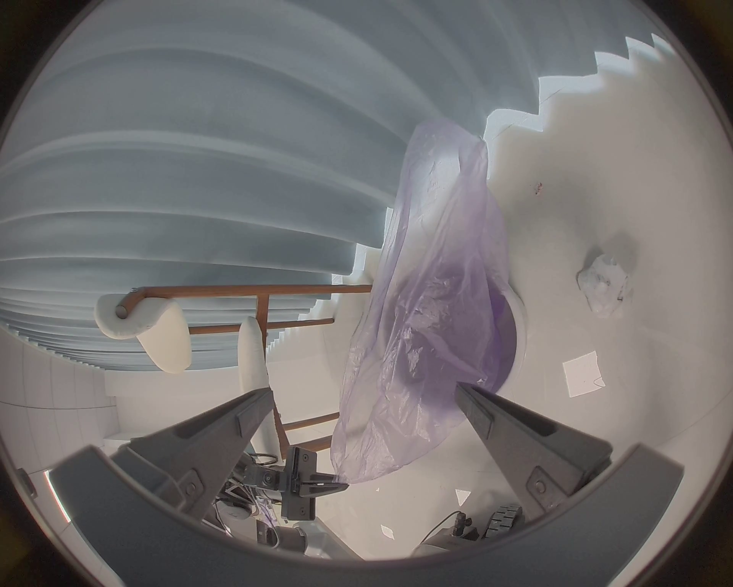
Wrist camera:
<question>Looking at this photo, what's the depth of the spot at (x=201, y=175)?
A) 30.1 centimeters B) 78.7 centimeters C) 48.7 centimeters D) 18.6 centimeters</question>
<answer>A</answer>
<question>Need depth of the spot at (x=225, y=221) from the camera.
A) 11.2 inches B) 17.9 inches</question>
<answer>B</answer>
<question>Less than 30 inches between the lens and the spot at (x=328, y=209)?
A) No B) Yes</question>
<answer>B</answer>
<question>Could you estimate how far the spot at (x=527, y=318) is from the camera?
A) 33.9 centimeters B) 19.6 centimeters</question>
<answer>A</answer>
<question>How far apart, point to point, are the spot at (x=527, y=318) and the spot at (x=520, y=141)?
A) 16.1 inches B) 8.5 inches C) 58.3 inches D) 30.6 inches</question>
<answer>A</answer>
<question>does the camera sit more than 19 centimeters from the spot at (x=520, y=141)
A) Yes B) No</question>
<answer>A</answer>
